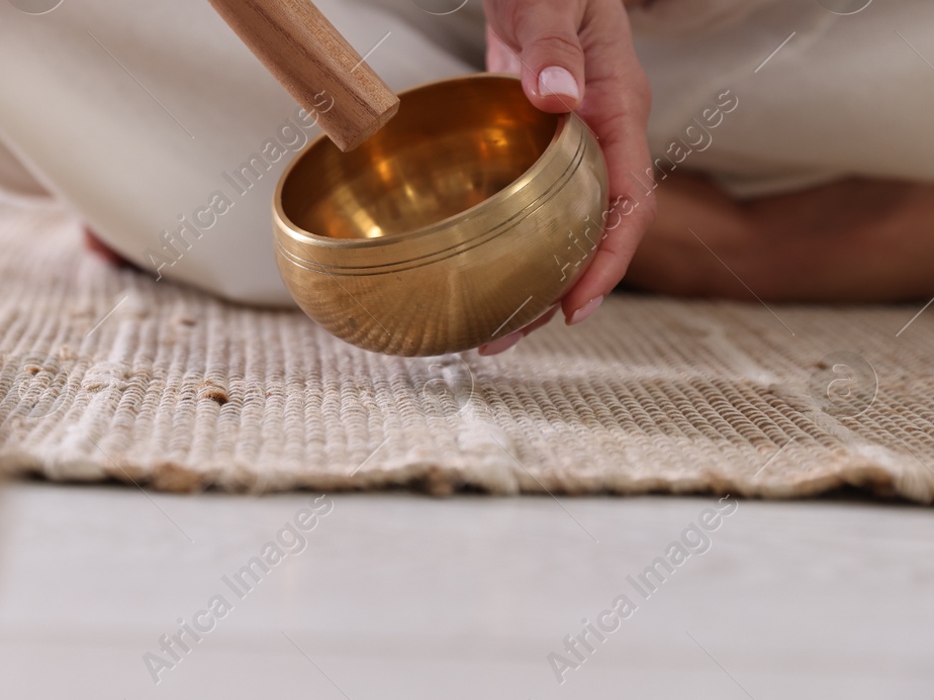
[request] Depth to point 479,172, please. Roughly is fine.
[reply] ~66 cm.
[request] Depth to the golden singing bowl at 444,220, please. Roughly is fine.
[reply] ~57 cm.
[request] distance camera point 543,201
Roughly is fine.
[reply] ~57 cm.
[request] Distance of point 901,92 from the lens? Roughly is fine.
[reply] ~81 cm.
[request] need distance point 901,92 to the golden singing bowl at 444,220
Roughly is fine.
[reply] ~34 cm.
